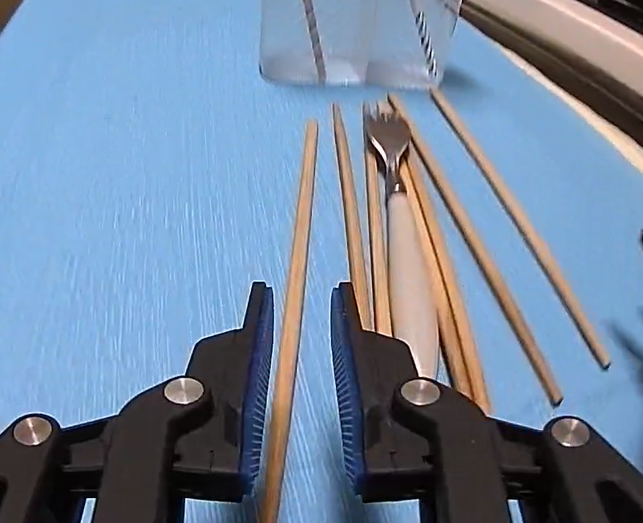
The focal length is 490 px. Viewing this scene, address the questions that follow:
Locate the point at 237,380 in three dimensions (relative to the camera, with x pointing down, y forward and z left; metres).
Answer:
(0.021, 0.085, 0.014)

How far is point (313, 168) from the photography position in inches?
10.16

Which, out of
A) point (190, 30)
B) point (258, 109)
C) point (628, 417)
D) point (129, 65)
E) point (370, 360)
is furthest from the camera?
point (190, 30)

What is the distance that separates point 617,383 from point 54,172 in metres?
0.287

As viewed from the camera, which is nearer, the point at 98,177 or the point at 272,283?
the point at 272,283

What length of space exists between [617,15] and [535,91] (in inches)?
9.31

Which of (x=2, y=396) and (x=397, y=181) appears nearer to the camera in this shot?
(x=2, y=396)

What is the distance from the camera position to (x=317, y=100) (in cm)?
31.8

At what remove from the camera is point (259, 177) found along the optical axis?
0.817ft

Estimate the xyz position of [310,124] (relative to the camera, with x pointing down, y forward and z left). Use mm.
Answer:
(-83, 294, 6)

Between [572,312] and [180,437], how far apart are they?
188 mm

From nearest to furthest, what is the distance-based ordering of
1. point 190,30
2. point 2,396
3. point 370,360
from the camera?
1. point 370,360
2. point 2,396
3. point 190,30

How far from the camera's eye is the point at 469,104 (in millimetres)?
343

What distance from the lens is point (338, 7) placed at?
11.97 inches

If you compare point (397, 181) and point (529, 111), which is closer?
point (397, 181)

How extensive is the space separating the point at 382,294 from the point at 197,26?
32.6 centimetres

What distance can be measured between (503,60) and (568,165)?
0.596 ft

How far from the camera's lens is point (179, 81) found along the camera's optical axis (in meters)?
0.318

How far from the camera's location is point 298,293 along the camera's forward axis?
19.8 cm

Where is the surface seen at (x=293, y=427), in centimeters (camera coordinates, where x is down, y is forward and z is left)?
(5.5, 15.6, 0.9)

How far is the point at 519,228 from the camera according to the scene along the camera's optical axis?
9.50 inches

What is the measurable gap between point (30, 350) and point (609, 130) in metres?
0.427

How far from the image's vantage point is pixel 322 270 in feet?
0.683
